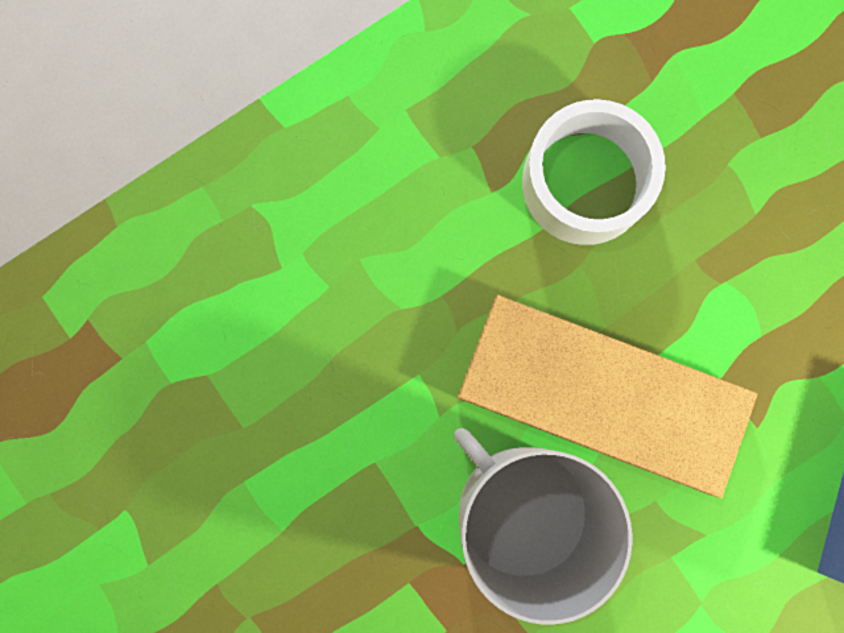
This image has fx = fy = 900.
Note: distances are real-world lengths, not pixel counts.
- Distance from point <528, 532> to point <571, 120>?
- approximately 291 millimeters
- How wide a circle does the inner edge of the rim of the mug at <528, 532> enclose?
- approximately 94 millimeters
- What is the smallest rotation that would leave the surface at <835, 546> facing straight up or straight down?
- approximately 90 deg
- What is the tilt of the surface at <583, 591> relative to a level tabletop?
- approximately 89 deg
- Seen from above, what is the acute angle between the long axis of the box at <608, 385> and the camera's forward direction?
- approximately 68 deg
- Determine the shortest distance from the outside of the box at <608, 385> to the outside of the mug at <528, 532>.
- approximately 12 millimeters
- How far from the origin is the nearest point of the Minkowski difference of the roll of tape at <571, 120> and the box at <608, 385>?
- approximately 59 millimeters
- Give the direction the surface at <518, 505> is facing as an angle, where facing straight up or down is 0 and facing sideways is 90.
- approximately 0 deg
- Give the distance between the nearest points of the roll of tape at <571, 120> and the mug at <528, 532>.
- approximately 150 millimeters
